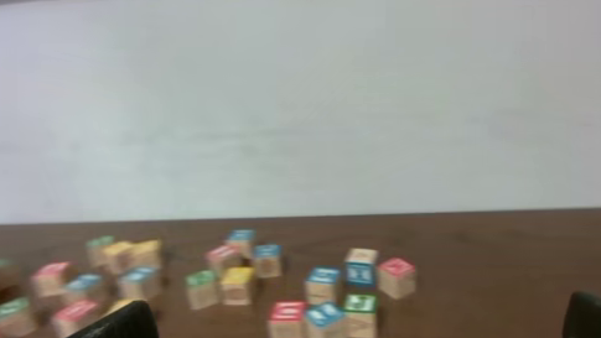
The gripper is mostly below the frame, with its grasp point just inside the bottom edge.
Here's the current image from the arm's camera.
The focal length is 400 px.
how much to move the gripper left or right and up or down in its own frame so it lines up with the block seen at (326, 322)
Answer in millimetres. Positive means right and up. (-24, -193)
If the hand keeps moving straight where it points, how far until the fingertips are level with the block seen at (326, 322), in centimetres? 21
